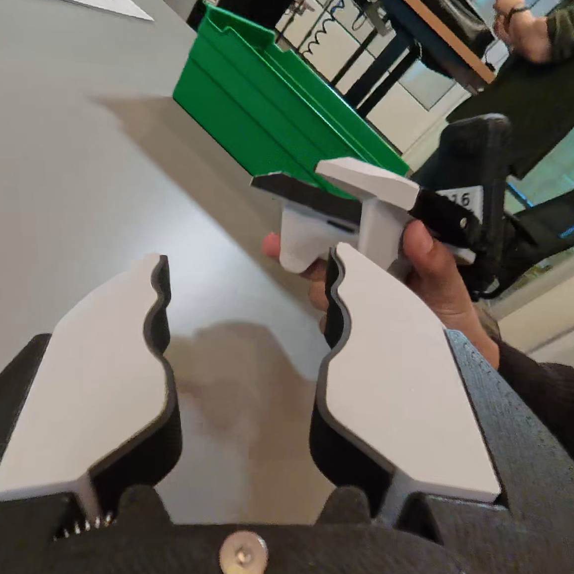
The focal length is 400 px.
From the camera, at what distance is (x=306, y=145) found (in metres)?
0.427

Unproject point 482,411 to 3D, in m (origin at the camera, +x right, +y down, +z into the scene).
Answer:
(0.034, 0.023, 0.076)

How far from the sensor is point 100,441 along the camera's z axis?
0.214ft

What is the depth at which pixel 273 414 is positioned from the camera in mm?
251

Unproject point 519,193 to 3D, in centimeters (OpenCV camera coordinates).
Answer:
(257.5, -104.0, 479.6)

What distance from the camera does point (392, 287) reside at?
10.8 centimetres

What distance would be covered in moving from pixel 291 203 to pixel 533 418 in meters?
0.216

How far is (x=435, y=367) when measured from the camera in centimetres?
8.4

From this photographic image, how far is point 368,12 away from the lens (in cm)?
185.7

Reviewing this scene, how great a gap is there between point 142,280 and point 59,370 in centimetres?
3.5

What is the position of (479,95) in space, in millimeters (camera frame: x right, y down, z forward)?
(738, -744, 1650)

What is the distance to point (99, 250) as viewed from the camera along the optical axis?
237 mm

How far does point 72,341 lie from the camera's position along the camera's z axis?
8.5cm

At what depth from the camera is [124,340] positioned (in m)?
0.086
